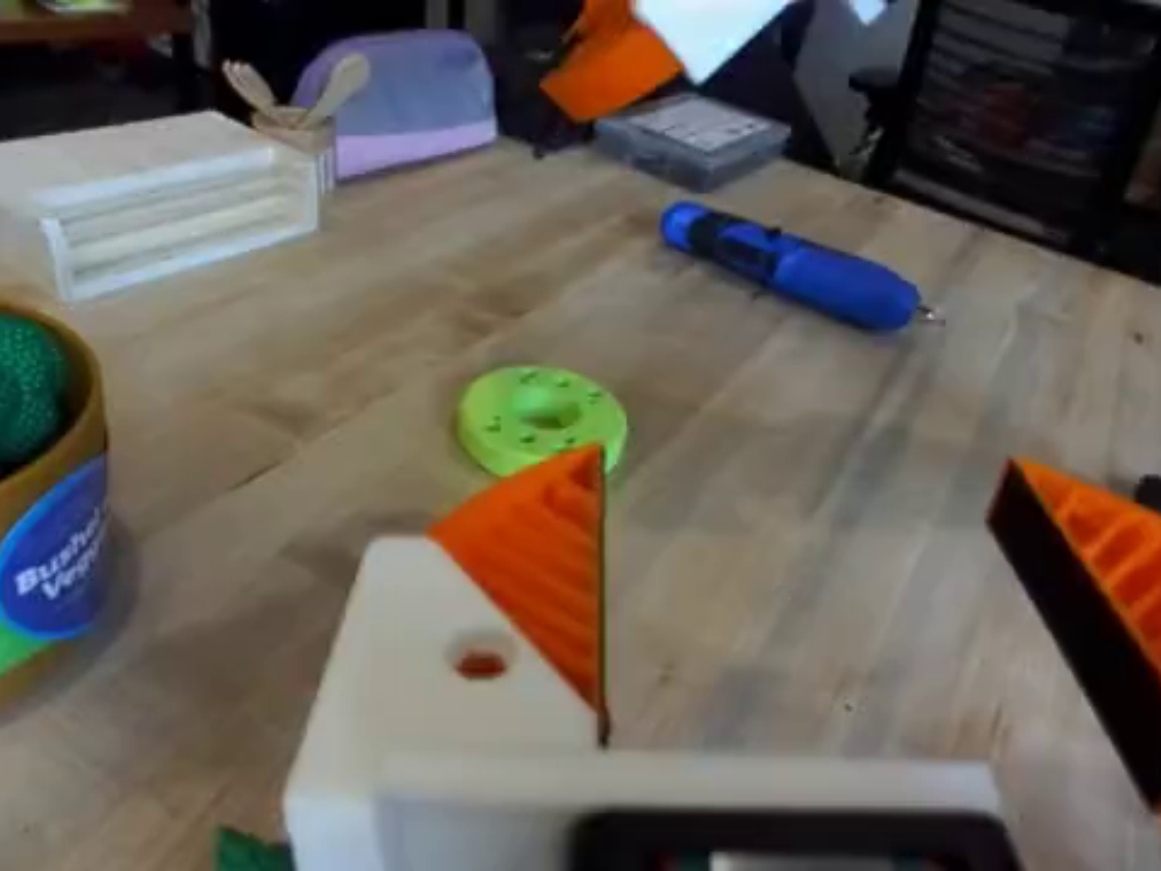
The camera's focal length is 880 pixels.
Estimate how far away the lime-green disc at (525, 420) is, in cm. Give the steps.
Real size ≈ 8.8 cm
Endpoints: (458, 422), (624, 418)
Apparent size = √((624 - 458)² + (422 - 418)²) = 166 px
Distance from the camera = focal length × real size / apparent size = 880 × 8.8 / 166 = 46.7 cm
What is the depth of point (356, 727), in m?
0.100
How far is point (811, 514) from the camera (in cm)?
46.5
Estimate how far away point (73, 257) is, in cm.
50.3
